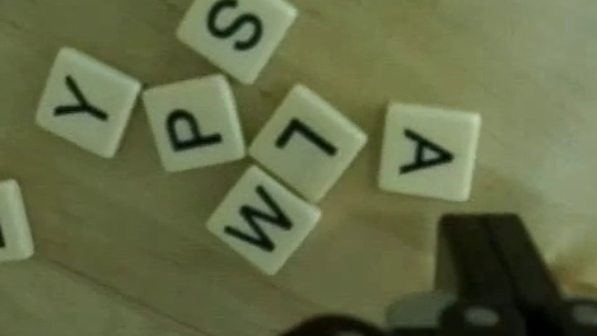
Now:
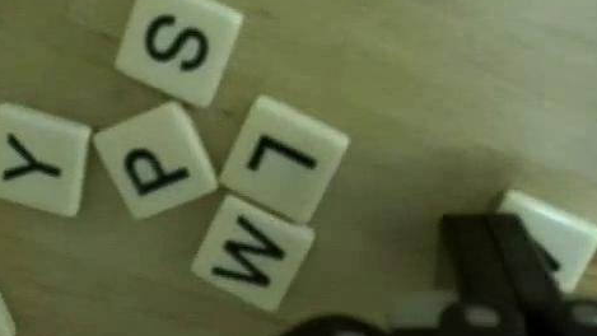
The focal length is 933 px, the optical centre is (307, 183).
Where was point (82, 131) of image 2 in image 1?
[133, 85]
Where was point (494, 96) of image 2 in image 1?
[497, 121]
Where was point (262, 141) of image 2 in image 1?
[292, 124]
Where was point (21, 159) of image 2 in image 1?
[73, 99]
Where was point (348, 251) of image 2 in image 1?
[344, 231]
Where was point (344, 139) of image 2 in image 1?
[363, 135]
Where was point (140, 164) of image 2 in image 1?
[180, 124]
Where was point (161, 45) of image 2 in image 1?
[220, 23]
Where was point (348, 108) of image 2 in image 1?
[371, 109]
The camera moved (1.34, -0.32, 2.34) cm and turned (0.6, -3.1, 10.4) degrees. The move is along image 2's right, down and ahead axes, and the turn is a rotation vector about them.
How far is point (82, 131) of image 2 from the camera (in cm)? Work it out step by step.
In image 1: (133, 85)
Lens distortion: small
Without the rotation = (133, 85) rotated by (-0.6, 3.1, -10.4) degrees = (171, 124)
Parallax in x = 171 - 82 = 89 px
Pixels from centre = 171 - 307 = -136 px
Depth = (focal length · move right - pixels from centre · move ahead) / parallax = (933 · 1.34 - (-136) · 2.34) / 89 = (1250.22 - (-318.24)) / 89 = 1568.46 / 89 = 17.6 cm
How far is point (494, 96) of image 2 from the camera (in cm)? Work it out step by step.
In image 1: (497, 121)
Lens distortion: small
Without the rotation = (497, 121) rotated by (-0.6, 3.1, -10.4) degrees = (536, 92)
Parallax in x = 536 - 494 = 42 px
Pixels from centre = 536 - 307 = 229 px
Depth = (focal length · move right - pixels from centre · move ahead) / parallax = (933 · 1.34 - 229 · 2.34) / 42 = (1250.22 - 535.86) / 42 = 714.36 / 42 = 17.0 cm
